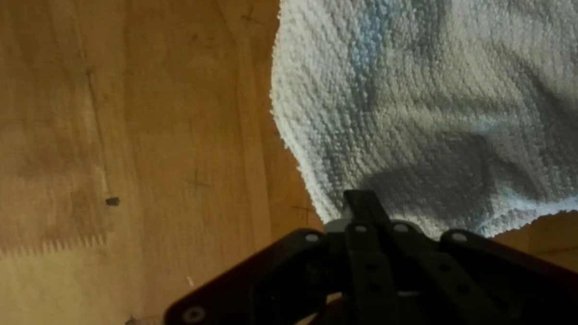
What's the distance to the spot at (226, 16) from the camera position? 0.170 meters.
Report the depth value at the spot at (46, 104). 0.166 meters.
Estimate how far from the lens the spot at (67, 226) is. 0.175 meters.
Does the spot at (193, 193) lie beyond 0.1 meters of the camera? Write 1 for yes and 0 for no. 1
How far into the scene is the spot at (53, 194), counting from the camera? 0.172 meters.
